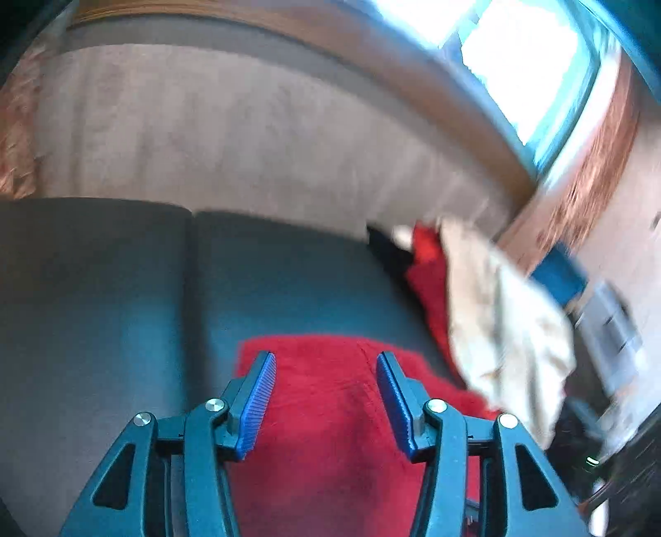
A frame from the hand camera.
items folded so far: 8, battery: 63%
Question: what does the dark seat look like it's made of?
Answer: leather or something leather-like

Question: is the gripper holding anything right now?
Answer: no, the jaws are open with nothing held between them.

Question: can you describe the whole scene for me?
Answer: an open gripper with blue pads points toward a dark sofa with a fuzzy red cloth on it. to the right there's a blurry pile of cream, red and black fabric, with some other clutter beside it. behind the sofa is a beige wall, with a bright window at the upper right.

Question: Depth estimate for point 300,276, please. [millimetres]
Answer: 342 millimetres

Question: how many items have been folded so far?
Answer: 8 items

